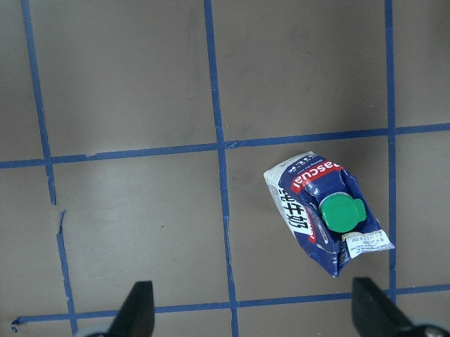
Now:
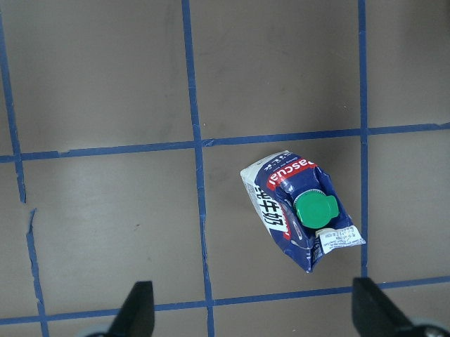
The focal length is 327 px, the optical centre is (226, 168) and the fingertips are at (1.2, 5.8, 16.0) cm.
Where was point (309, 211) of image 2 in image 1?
[335, 214]
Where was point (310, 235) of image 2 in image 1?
[336, 239]
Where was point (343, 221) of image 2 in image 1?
[371, 225]
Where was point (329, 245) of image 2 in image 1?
[356, 249]
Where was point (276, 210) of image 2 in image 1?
[301, 213]
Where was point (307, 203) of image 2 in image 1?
[333, 206]
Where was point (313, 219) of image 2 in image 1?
[340, 223]
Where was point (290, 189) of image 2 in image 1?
[315, 192]
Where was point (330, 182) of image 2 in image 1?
[356, 184]
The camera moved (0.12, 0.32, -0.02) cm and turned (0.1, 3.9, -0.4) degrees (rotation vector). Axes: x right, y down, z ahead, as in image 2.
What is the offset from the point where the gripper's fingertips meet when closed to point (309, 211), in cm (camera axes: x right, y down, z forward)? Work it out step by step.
Match in image 1: (335, 214)
Lens distortion: small
Corrected for the turn = (335, 214) rotated by (-0.1, -3.9, 0.4) degrees = (310, 214)
Disparity in y = 214 - 211 = 3 px, too small to triangulate
Depth: about 28.0 cm
Right of the camera = (x - centre x) * depth / focal length = (309 - 226) * 28.0 / 327 = 7.1 cm
Down from the camera = (y - centre y) * depth / focal length = (211 - 168) * 28.0 / 327 = 3.7 cm
Offset = (right, down, depth) - fingertips = (7.1, 3.7, 28.0) - (1.2, 5.8, 16.0) = (5.9, -2.1, 12.0) cm
Between the fingers? no
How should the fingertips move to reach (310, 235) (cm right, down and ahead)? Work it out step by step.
Match in image 1: (336, 239)
Lens distortion: small
Corrected for the turn = (336, 239) rotated by (-0.1, -3.9, 0.4) degrees = (311, 239)
Disparity in y = 239 - 235 = 4 px, too small to triangulate
Depth: about 28.5 cm
Right of the camera = (x - centre x) * depth / focal length = (310 - 226) * 28.5 / 327 = 7.3 cm
Down from the camera = (y - centre y) * depth / focal length = (235 - 168) * 28.5 / 327 = 5.8 cm
Offset = (right, down, depth) - fingertips = (7.3, 5.8, 28.5) - (1.2, 5.8, 16.0) = (6.1, 0.0, 12.5) cm
Between the fingers? no
